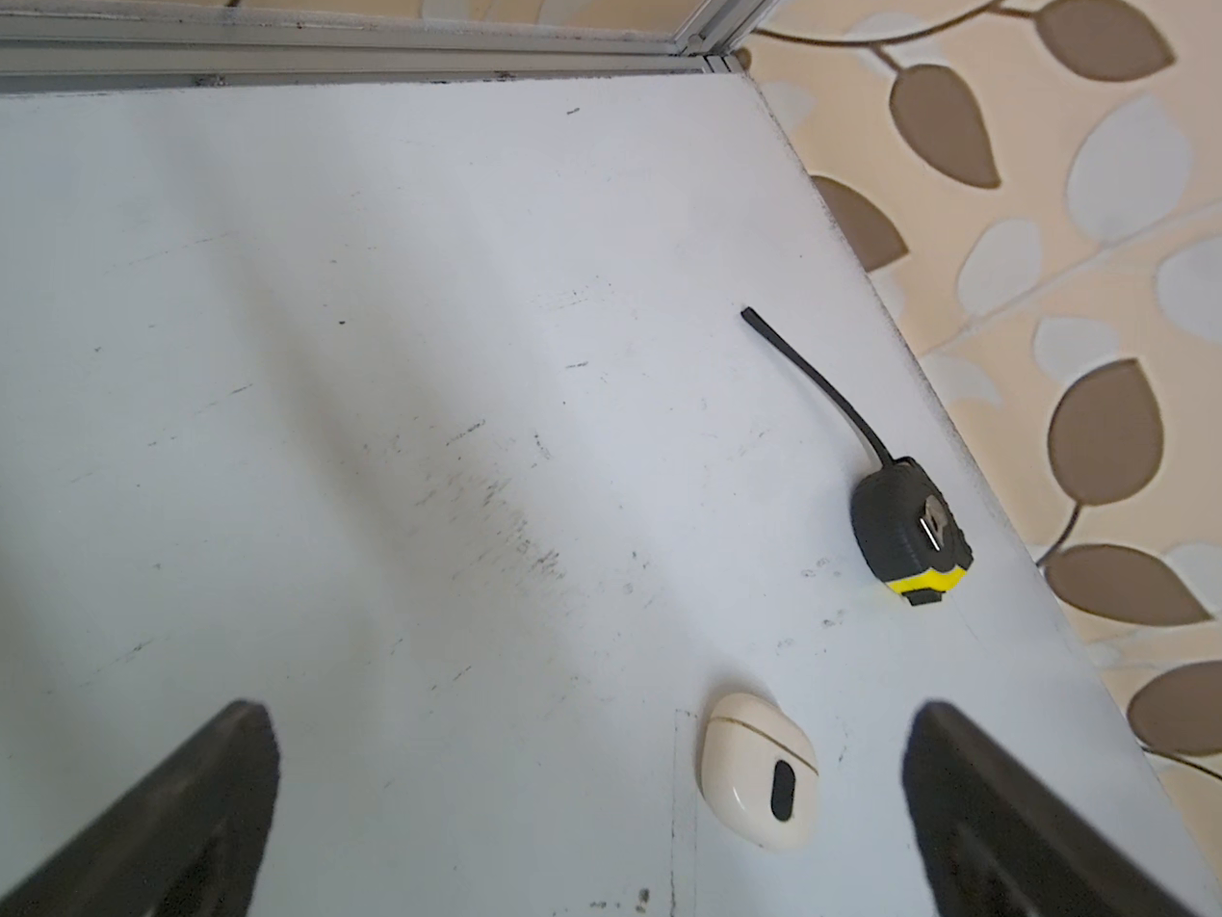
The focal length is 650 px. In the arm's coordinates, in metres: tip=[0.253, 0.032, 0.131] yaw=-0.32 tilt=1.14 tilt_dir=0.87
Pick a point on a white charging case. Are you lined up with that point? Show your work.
White charging case: pixel (759, 770)
Going straight down, the gripper lands at: (312, 758)
Error right in the picture: about 0.163 m
Error up in the picture: about -0.001 m
Picture right, in the arm's axes = (cos(yaw), sin(yaw)) = (cos(-0.32), sin(-0.32)) = (0.949, -0.315)
Picture up, in the arm's axes = (-sin(yaw), cos(yaw)) = (0.315, 0.949)
Move = error right * picture right + error up * picture up = 0.163 * (0.949, -0.315) + (-0.001) * (0.315, 0.949) = (0.154, -0.052) m
Target = tip + move = (0.253, 0.032) + (0.154, -0.052) = (0.407, -0.020) m
Distance to move = sqrt(0.154^2 + (-0.052)^2) = 0.163 m
Lined up (within 0.02 m)? 0.163 >= 0.02, so no
